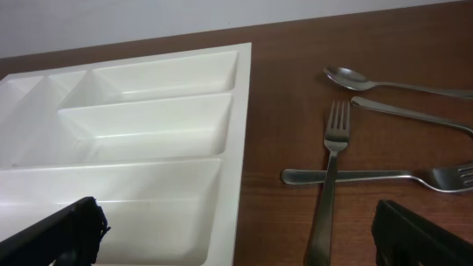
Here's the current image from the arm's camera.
To bring the fork located at x=337, y=136 to the middle of the view, should the image content be dragged right or left?
Answer: left
Would the horizontal pixel coordinate of the centre be smaller than that of the shiny metal utensil located at x=350, y=79?
Answer: yes
